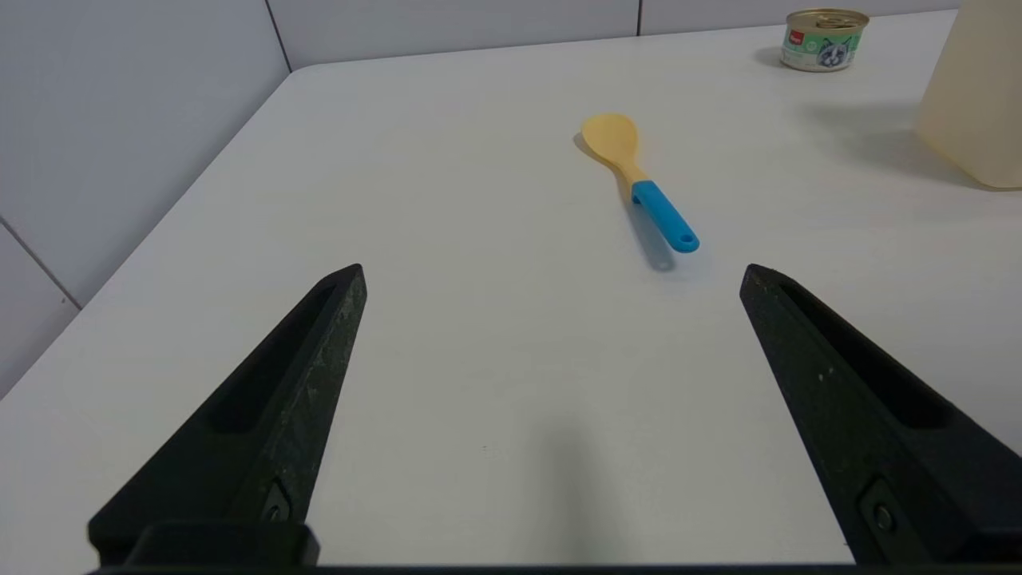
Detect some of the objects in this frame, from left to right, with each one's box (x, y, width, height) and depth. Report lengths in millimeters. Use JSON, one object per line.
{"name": "wooden spoon blue handle", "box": [632, 180, 68, 73], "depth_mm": 269}
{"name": "green tin can", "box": [781, 9, 88, 63], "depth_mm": 446}
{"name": "beige plastic container", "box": [917, 0, 105, 189], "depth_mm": 308}

